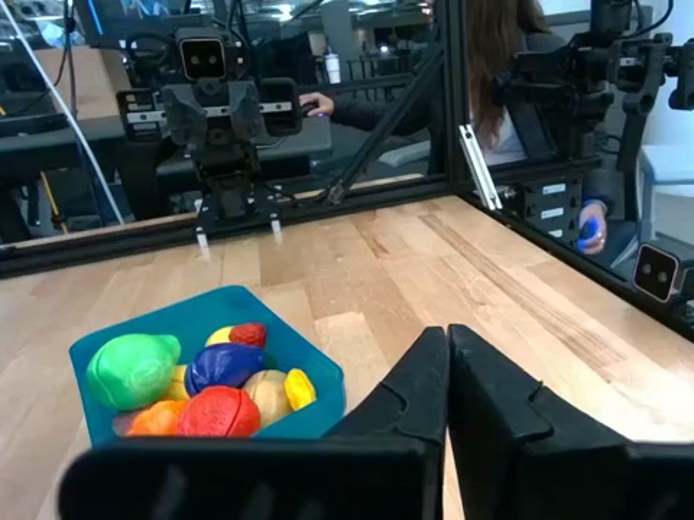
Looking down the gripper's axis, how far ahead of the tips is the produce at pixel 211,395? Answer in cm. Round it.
12 centimeters
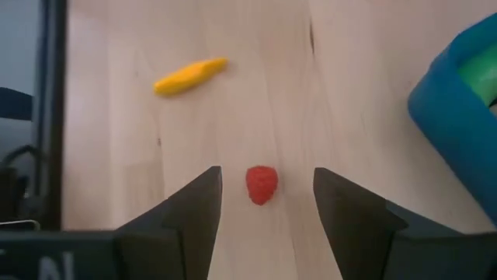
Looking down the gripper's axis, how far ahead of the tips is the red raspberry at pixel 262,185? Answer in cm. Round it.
6 centimeters
